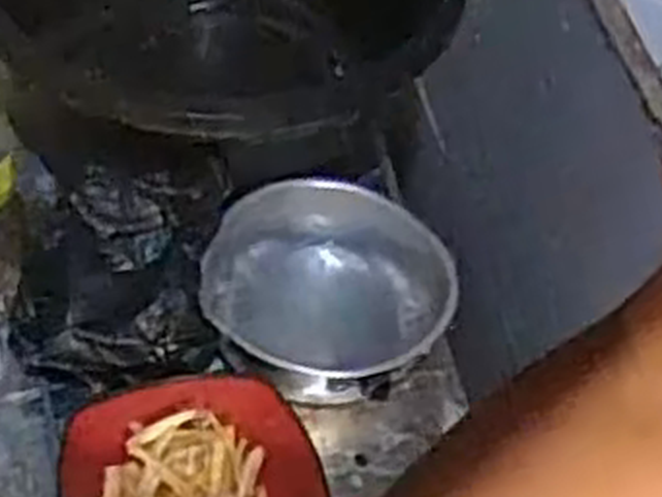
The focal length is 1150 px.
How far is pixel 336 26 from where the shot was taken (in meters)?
1.214

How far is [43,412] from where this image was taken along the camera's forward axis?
873mm

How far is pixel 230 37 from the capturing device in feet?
3.907

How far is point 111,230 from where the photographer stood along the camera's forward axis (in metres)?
0.853

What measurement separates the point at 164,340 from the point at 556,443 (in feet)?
1.591

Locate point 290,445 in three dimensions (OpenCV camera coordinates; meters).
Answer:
(-0.031, 0.147, 0.858)

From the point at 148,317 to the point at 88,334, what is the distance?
0.046 meters

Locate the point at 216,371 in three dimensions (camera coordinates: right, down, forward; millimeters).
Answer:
(-86, 93, 861)

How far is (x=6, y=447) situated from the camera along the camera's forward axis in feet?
2.788

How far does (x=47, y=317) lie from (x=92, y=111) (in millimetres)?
159

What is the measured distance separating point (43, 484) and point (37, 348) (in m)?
0.102

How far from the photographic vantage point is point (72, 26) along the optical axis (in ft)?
3.738

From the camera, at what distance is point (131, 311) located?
845 millimetres

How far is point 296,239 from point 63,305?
23.1 cm

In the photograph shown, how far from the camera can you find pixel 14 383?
2.860 feet

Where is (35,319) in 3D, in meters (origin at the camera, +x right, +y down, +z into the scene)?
(-0.224, 0.053, 0.854)

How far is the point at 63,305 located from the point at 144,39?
0.405 metres

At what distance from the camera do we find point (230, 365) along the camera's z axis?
86.8 centimetres
